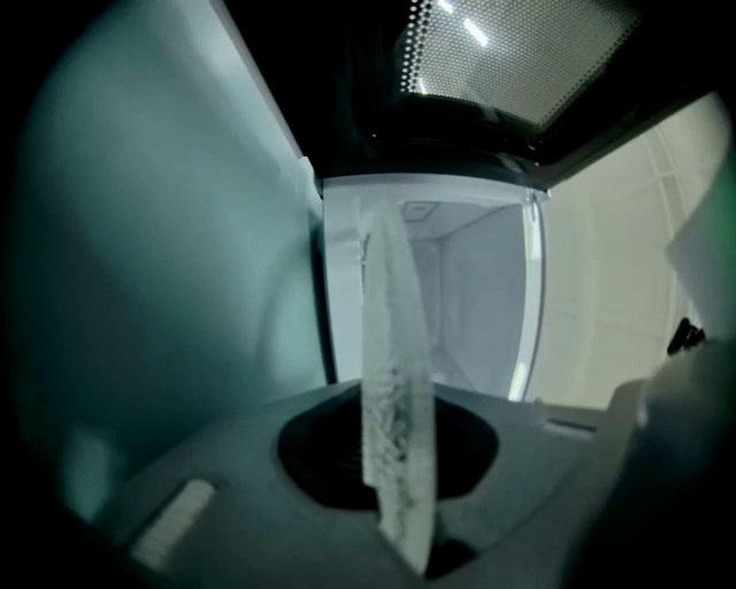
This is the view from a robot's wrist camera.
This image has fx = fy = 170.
Of the surface at 516,318 and the surface at 474,236, the camera is closer to the surface at 516,318.
The distance from the camera to the surface at 487,374 exceeds that to the surface at 519,170 by 8.4 cm.
The surface at 451,186 is at a depth of 15.0 cm.
The straight-line distance between the surface at 519,170 and the surface at 520,246 is 8.1 cm.
Seen from the camera, the surface at 498,318 lies at a depth of 18.7 cm.
The range from the camera to the surface at 520,246 is 15.8 cm.
Taking depth into account, the surface at 487,374 and the surface at 474,236 are 19.8 cm apart.
